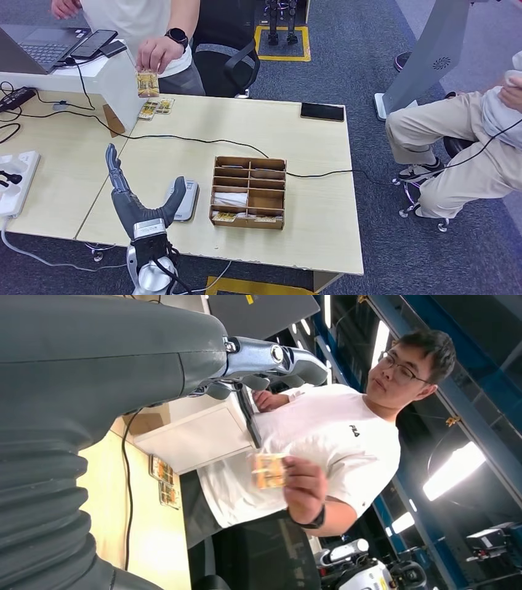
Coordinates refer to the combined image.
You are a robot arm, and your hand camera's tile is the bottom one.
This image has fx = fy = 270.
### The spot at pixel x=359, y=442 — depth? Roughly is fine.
69 cm.

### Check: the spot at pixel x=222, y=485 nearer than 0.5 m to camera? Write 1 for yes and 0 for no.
0

